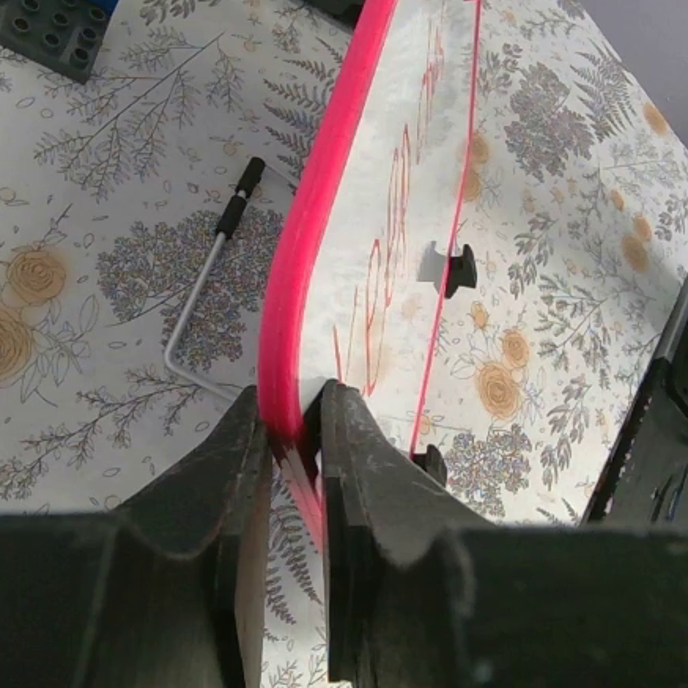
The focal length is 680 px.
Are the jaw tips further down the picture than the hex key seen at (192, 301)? yes
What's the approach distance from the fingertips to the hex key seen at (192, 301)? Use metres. 0.160 m
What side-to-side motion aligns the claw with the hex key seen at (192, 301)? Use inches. left 2.5 in
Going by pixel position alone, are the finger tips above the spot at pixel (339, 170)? no
